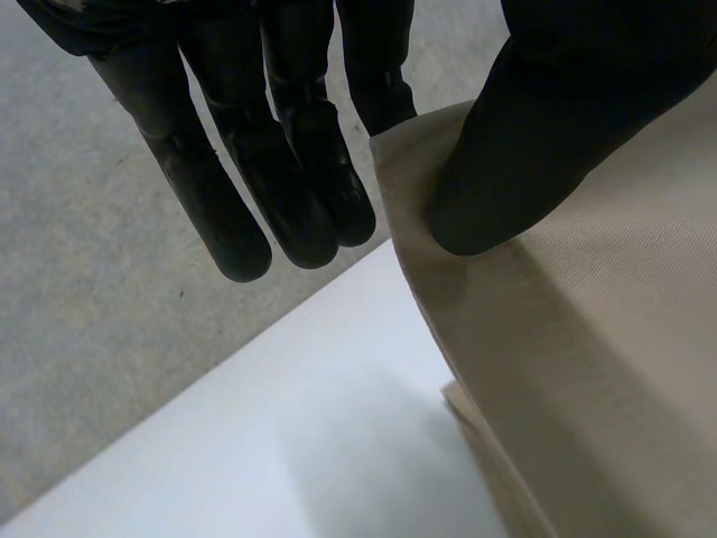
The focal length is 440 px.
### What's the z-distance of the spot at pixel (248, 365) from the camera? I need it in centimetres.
Looks like 50.3 cm.

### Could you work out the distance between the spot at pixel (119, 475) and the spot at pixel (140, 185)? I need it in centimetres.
About 31.1 cm.

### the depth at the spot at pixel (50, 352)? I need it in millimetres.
It's roughly 486 mm from the lens.

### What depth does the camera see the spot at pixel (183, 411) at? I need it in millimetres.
I'd estimate 487 mm.

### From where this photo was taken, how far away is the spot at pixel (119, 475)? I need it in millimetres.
About 441 mm from the camera.

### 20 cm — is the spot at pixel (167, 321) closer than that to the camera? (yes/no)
No.

